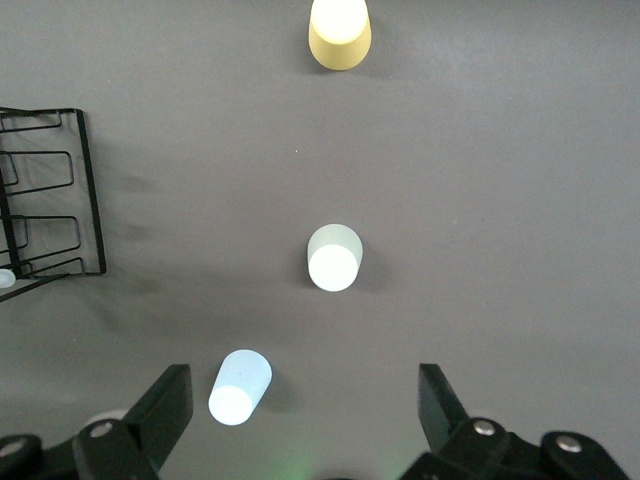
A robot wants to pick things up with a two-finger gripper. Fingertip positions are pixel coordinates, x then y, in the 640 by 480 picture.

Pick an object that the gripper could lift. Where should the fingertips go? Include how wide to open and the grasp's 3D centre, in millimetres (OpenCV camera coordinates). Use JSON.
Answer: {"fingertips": [[208, 378], [266, 402]], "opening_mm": 84, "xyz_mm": [-114, 200, 517]}

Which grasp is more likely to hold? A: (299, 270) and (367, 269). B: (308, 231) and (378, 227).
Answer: A

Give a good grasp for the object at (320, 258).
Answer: [[302, 255], [365, 260]]

